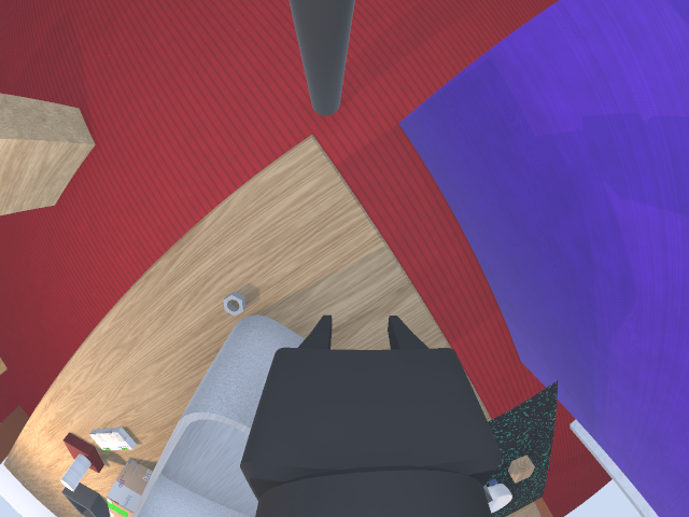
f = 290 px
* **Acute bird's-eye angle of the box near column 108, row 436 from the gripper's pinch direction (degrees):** 23
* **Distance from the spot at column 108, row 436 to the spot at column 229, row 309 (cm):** 31.3
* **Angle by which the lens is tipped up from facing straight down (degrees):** 15
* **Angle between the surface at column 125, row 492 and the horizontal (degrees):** 90
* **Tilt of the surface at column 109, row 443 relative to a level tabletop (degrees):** 0
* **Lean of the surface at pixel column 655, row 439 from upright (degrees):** 0
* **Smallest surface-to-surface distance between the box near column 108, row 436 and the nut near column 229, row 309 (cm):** 27.6
